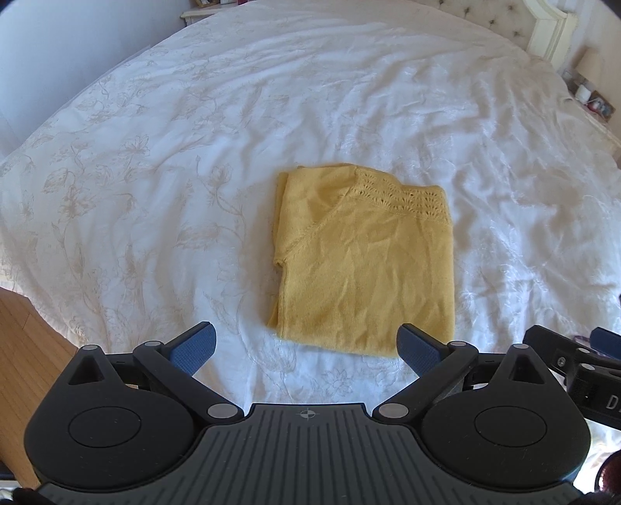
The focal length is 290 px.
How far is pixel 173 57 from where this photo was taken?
60.0 cm

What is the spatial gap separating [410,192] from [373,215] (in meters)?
0.070

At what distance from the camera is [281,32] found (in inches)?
27.50

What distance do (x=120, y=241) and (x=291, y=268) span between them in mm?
237

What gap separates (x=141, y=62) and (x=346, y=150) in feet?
2.182

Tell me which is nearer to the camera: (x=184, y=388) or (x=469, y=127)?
(x=184, y=388)

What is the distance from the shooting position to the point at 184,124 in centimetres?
45.2

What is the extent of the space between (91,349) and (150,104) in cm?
60.2

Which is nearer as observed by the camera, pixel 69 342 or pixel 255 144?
pixel 69 342

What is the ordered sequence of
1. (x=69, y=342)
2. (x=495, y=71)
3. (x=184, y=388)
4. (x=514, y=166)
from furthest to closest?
1. (x=495, y=71)
2. (x=514, y=166)
3. (x=69, y=342)
4. (x=184, y=388)

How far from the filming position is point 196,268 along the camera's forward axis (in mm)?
315

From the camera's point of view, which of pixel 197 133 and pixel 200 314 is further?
pixel 197 133

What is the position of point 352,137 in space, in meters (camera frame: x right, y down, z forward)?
(0.077, -0.201, 0.443)

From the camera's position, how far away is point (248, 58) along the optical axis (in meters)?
0.592

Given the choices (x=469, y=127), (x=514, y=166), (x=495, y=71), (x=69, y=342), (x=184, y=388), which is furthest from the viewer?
(x=495, y=71)

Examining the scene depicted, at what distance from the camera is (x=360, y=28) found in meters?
0.750

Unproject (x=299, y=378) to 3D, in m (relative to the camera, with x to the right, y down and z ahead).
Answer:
(-0.007, 0.121, 0.275)

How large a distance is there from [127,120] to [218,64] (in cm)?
27.7

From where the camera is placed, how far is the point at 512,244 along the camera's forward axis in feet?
1.159

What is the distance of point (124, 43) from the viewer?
1.007 m

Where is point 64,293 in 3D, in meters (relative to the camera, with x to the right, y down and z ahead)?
(-0.347, 0.050, 0.303)

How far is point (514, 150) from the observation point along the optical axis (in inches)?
18.13

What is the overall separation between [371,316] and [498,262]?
8.05 inches
